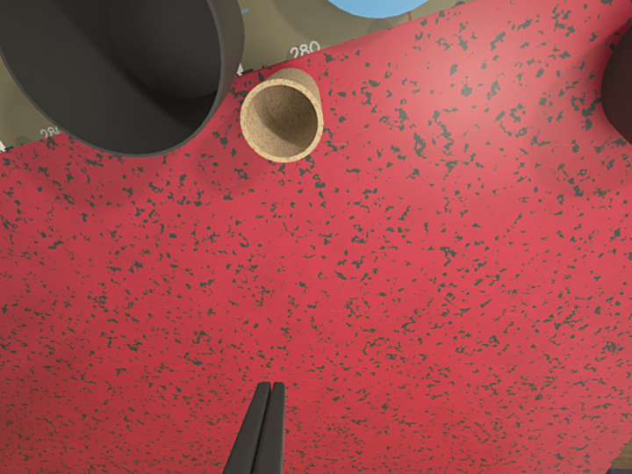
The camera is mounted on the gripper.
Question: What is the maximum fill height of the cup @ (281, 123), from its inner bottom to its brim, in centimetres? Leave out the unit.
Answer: 6

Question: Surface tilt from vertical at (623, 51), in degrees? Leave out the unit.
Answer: 10

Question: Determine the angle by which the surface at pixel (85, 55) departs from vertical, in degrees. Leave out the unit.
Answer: 7

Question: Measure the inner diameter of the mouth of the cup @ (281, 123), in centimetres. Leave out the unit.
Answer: 4

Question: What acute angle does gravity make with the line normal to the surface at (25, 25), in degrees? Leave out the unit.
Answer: 87

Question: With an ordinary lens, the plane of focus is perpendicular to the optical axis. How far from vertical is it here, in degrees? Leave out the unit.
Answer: 58

